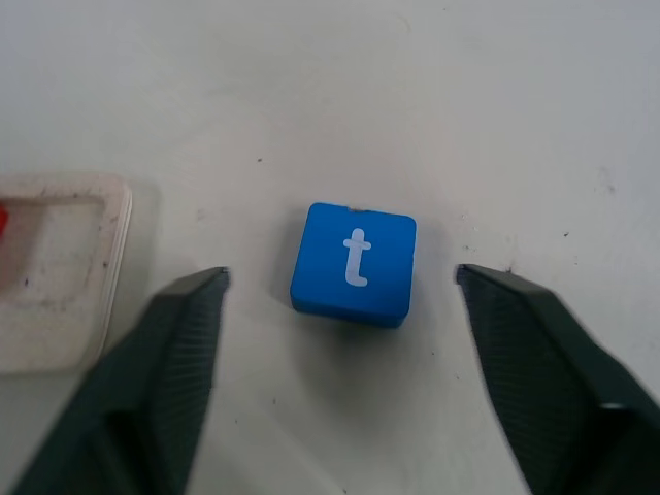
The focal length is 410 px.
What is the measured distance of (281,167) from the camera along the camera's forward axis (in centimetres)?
14.3

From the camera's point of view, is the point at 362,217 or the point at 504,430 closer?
the point at 504,430

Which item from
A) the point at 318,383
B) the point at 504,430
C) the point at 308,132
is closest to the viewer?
the point at 504,430

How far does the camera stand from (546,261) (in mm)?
122

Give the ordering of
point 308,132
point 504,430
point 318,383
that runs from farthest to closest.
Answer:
point 308,132
point 318,383
point 504,430

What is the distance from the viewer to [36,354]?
0.113m

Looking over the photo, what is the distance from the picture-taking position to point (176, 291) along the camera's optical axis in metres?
0.081

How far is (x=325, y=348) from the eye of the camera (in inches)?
4.45

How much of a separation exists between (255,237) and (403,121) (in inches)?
2.78

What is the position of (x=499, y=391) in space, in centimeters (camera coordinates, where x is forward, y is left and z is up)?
(8.1, -3.5, -2.9)

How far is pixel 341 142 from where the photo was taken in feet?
0.484

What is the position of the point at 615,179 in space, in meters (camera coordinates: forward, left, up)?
(0.136, -0.099, 0.023)

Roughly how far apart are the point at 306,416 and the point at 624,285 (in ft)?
0.324

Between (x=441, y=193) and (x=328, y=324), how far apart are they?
0.058 metres

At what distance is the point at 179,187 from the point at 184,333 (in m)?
0.083

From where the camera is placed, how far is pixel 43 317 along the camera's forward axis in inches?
4.67

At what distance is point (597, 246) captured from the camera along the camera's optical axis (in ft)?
0.407

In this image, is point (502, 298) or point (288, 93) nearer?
point (502, 298)

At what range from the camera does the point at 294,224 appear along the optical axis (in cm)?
13.2

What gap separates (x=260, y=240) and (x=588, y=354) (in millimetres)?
92

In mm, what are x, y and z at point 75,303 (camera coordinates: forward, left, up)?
(120, 74, -17)

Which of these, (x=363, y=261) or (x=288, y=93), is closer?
(x=363, y=261)

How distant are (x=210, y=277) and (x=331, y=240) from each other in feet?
0.115
